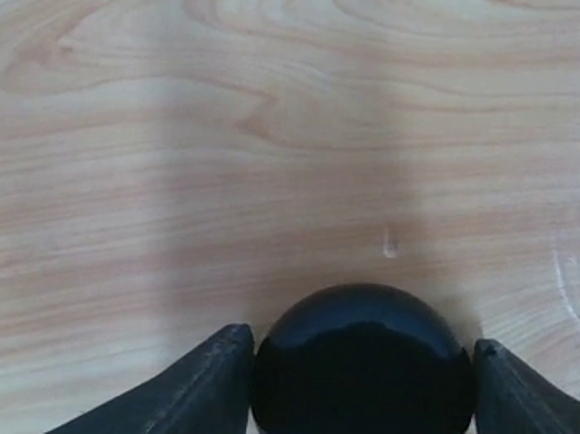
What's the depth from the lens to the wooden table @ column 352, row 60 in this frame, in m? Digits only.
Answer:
0.142
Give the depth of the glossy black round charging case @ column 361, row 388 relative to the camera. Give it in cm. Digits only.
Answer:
13.0
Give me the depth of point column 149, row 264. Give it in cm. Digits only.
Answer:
15.7
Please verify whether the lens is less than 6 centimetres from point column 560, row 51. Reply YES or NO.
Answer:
NO
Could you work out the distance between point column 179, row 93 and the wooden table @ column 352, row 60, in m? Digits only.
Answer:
0.039
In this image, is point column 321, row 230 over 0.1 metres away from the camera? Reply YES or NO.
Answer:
YES
